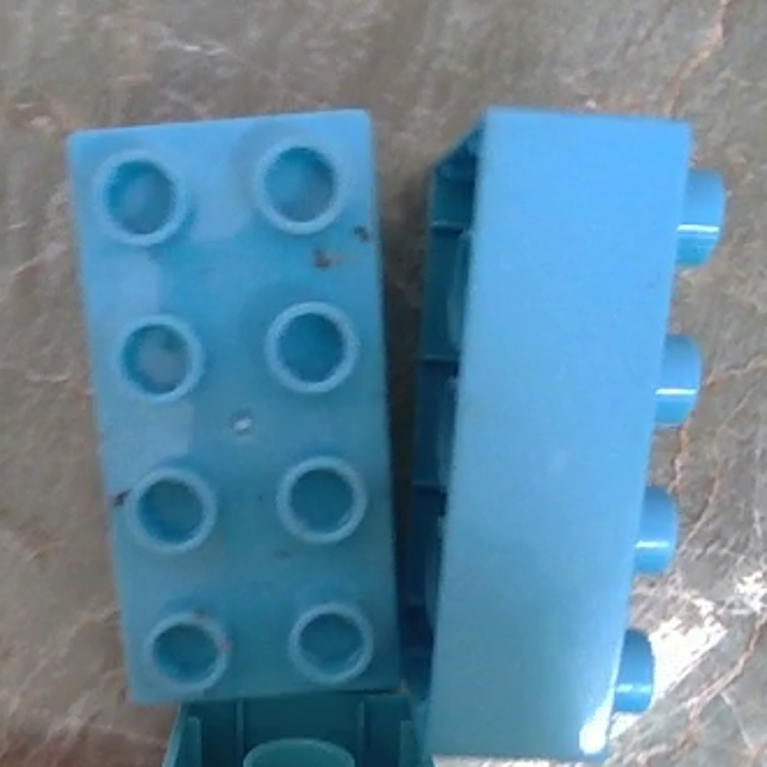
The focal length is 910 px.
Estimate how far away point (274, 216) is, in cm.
9.0
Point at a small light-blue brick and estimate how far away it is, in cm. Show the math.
Position in the image: (230, 242)
Edges: (218, 120), (260, 693)
Span in the image = sqrt((260 - 218)**2 + (693 - 120)**2) = 575 px
True span ~ 6.1 cm
Depth = focal length * true span / span in the image = 910 * 6.1 / 575 = 9.7 cm
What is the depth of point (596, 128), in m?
0.08
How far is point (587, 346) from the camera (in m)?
0.09
